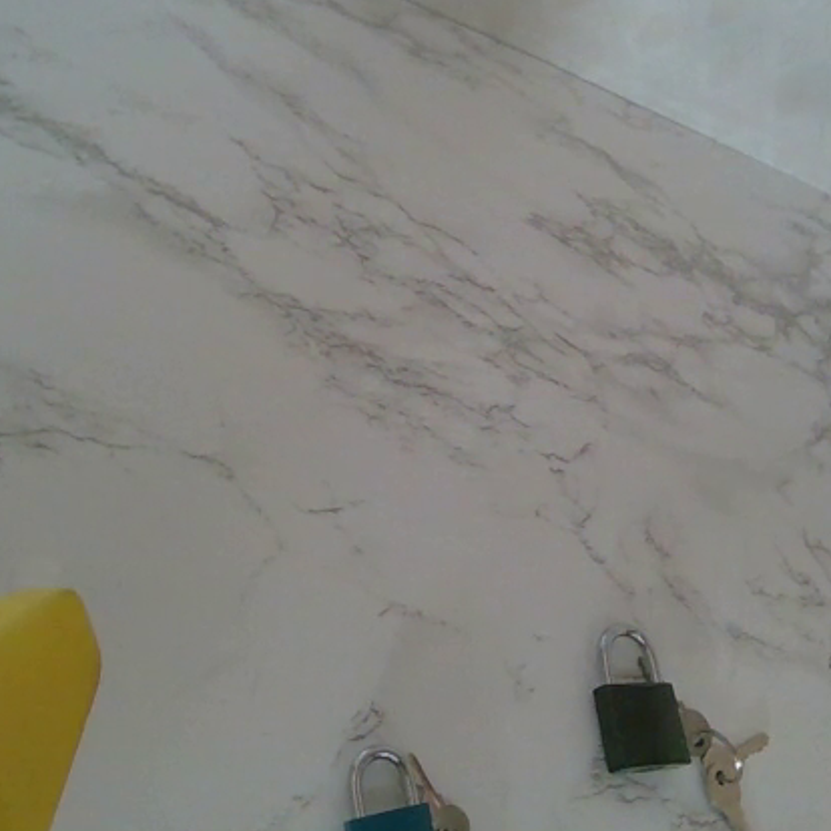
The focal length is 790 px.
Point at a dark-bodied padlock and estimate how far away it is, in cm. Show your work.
Pixel: (639, 717)
Edge pixels: (623, 627), (650, 767)
Size in the image = sqrt((650 - 623)^2 + (767 - 627)^2) = 143 px
Actual size: about 5.3 cm
Distance = focal length * actual size / size in the image = 790 * 5.3 / 143 = 29.3 cm
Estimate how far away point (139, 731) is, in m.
0.210
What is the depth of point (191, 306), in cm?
29.2
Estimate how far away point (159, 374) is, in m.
0.270
